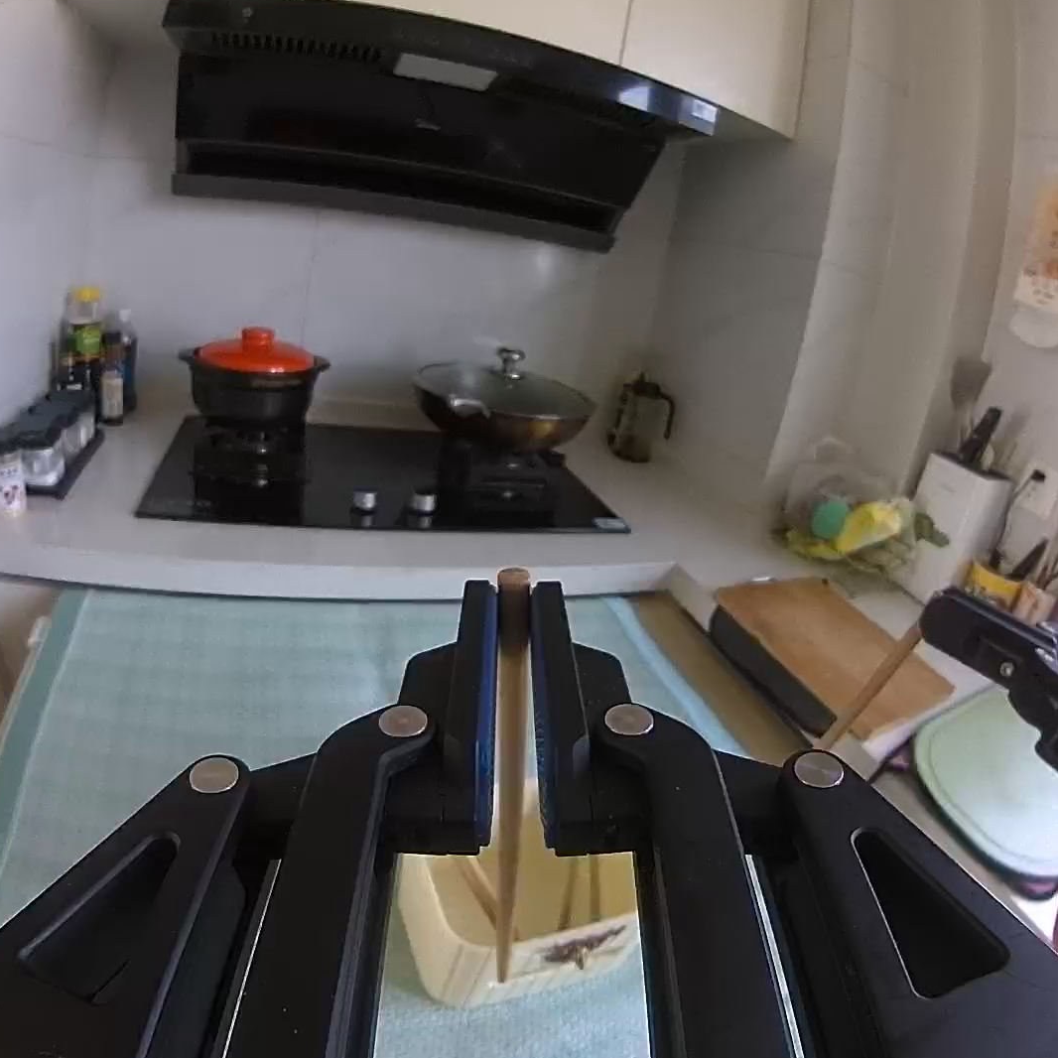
Input: what's the real distance the cream utensil holder at (522,968) to the orange-lidded pot at (253,384)
Options: 81 centimetres | 120 centimetres
Output: 81 centimetres
Input: Of the two, the wok at (504,405) and the teal mat at (196,708), which is closest to the camera?
Options: the teal mat | the wok
Output: the teal mat
Input: The wok at (504,405) length?
Options: 30 centimetres | 43 centimetres
Output: 30 centimetres
